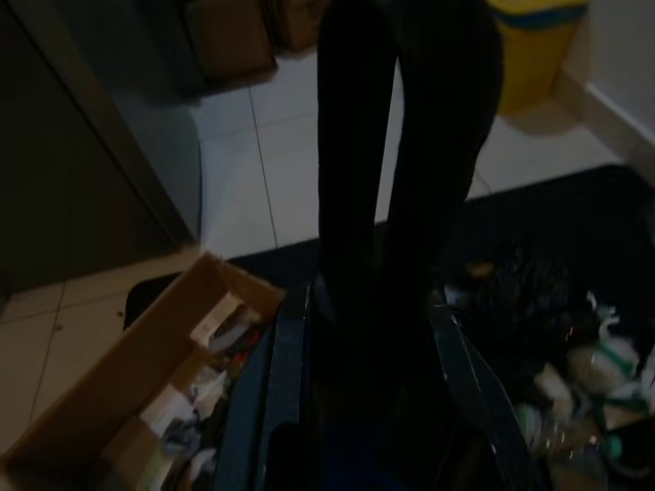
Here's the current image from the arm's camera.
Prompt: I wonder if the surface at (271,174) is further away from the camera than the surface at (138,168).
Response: yep

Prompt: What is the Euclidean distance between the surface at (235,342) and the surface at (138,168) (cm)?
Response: approx. 42.4 centimetres

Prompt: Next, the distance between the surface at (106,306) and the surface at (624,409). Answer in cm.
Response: approx. 110.9 centimetres

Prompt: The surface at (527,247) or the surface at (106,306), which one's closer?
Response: the surface at (527,247)

